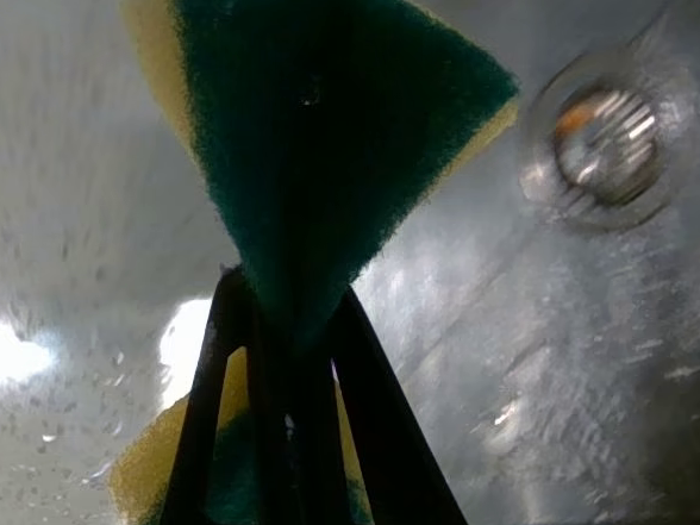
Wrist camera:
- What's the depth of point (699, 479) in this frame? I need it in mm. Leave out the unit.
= 591
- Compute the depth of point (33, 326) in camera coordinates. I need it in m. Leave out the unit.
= 0.260
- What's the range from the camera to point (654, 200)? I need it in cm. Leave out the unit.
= 59.4
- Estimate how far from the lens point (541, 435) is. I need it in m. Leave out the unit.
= 0.559
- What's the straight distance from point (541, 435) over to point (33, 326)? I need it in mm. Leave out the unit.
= 396
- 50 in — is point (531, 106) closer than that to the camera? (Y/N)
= Y
